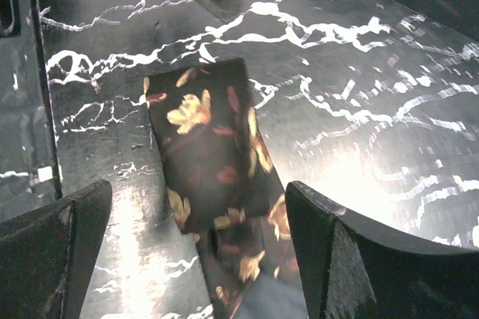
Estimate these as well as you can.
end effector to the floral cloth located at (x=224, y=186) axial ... 16mm
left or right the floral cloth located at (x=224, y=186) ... right
